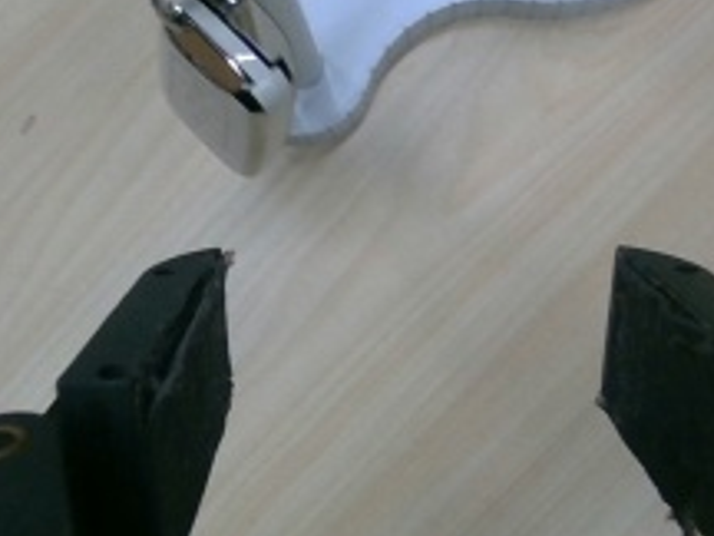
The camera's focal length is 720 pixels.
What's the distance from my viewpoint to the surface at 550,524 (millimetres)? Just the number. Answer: 275
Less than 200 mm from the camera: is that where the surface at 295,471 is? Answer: no
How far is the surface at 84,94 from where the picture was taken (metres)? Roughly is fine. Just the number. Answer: 0.30
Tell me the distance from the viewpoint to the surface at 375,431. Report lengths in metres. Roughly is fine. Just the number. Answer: 0.28
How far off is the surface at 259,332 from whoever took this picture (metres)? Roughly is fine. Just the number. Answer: 0.29
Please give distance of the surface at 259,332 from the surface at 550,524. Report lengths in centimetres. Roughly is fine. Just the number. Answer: 13
